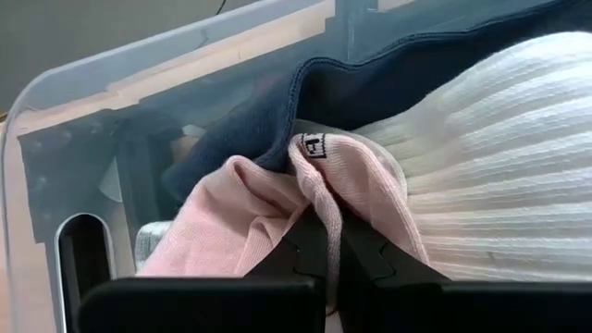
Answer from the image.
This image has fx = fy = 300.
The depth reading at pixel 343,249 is eight centimetres.
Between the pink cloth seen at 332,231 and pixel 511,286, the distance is five centimetres.
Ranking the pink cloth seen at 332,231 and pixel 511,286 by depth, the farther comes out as the pink cloth seen at 332,231.
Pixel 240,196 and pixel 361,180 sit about five centimetres from each other.
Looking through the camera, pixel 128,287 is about three centimetres away.
